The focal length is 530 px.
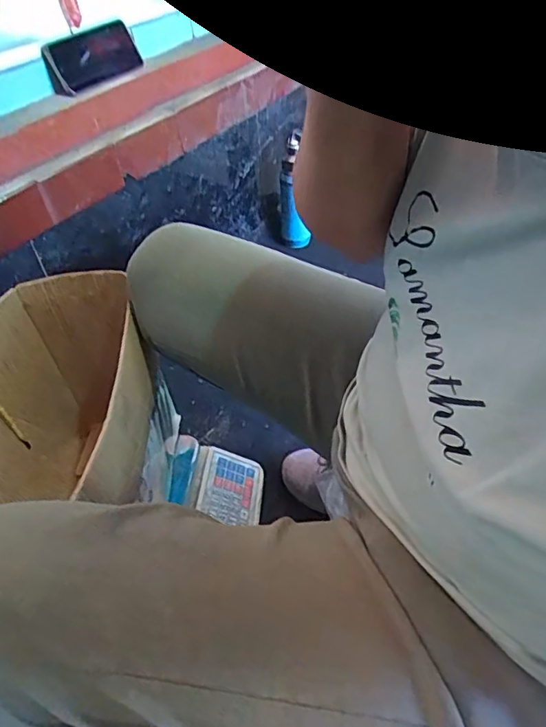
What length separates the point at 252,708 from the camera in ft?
0.871

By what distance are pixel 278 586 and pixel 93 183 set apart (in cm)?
70.9

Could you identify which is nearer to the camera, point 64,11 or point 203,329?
point 203,329

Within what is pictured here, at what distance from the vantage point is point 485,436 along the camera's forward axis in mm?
206

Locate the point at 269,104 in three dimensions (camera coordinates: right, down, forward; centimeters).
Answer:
(-0.7, -54.5, 112.3)

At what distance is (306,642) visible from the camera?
0.913ft

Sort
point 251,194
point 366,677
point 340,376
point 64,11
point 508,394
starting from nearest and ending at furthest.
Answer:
point 508,394
point 366,677
point 340,376
point 64,11
point 251,194

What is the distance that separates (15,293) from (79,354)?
0.126 meters

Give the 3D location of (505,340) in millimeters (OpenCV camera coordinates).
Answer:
(88, -9, 203)

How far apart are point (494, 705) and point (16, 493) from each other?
0.539m

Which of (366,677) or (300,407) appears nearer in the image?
(366,677)

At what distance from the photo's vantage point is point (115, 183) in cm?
84.0

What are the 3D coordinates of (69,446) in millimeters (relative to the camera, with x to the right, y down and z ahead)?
(-279, 114, 730)

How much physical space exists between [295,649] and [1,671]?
143mm

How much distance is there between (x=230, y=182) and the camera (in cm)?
113.8

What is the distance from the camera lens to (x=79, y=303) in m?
0.652

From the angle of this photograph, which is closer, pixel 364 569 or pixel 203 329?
pixel 364 569

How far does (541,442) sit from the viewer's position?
0.592 ft

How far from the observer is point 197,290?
0.533m

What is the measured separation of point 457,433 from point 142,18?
91.1 cm

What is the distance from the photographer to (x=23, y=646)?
25.6 centimetres

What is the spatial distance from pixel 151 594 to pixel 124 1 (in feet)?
2.950

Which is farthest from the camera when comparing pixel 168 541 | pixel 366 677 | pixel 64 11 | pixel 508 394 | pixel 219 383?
pixel 64 11
